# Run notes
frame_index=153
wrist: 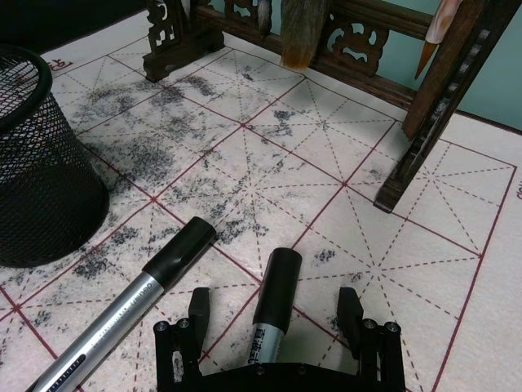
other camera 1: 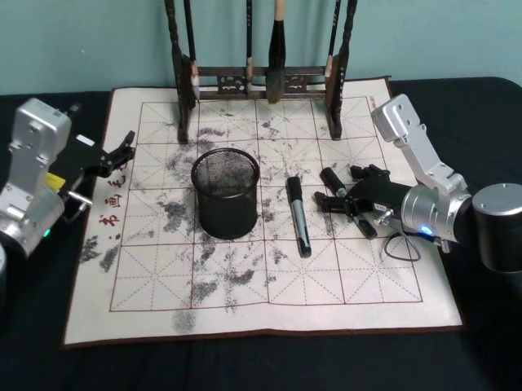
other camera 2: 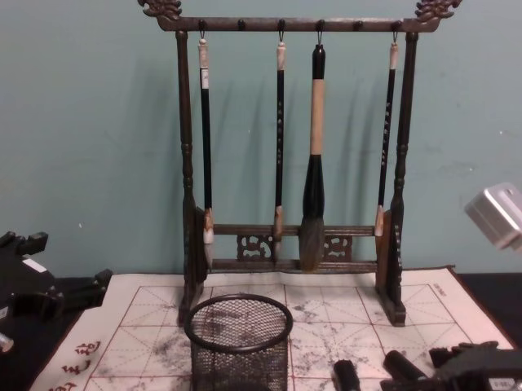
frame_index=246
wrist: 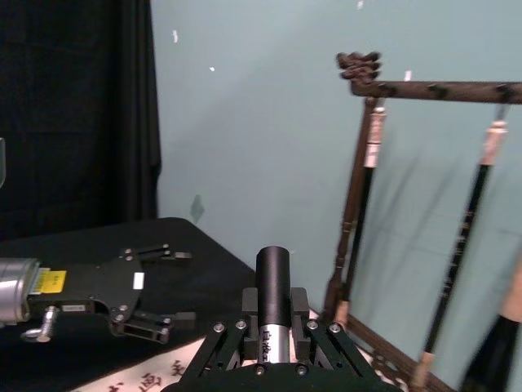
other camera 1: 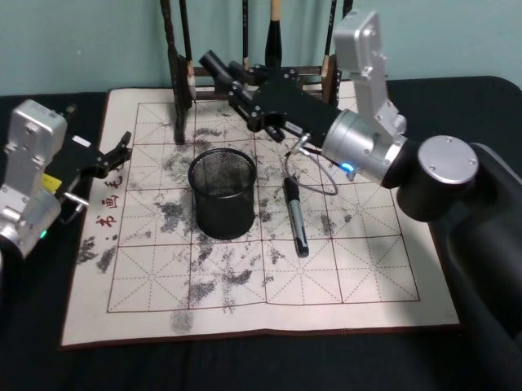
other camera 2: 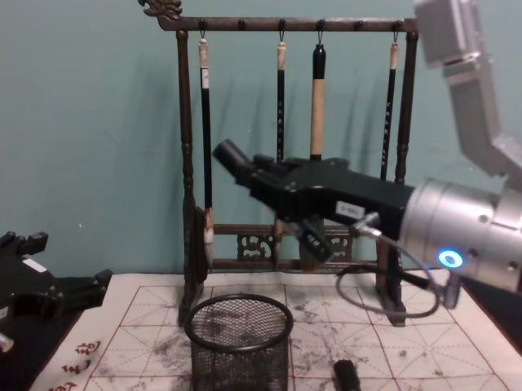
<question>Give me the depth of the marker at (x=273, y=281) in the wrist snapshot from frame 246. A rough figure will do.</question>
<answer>About 6 in from the camera.</answer>
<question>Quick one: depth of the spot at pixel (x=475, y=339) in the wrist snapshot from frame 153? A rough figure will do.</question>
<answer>7 in or so.</answer>
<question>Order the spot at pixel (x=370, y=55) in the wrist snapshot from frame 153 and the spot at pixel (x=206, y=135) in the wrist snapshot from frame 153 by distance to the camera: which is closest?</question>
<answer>It looks like the spot at pixel (x=370, y=55) in the wrist snapshot from frame 153 is nearer.</answer>
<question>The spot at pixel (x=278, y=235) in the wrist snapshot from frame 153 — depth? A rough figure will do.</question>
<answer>Around 8 in.</answer>
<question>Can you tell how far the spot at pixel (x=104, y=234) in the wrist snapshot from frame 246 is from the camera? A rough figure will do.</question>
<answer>Roughly 27 in.</answer>
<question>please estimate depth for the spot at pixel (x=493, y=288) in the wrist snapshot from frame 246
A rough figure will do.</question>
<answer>13 in.</answer>
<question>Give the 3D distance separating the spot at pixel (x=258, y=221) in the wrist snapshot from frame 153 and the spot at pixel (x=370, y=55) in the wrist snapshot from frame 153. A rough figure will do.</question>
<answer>I'd say 5 in.</answer>
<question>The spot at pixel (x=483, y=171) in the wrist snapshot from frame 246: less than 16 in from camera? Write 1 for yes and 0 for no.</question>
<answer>1</answer>
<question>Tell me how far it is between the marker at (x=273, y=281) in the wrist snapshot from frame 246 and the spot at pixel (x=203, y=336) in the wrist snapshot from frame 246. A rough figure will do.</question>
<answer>That's roughly 13 in.</answer>
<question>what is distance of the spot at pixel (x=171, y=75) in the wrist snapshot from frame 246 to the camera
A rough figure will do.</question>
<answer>It's 33 in away.</answer>
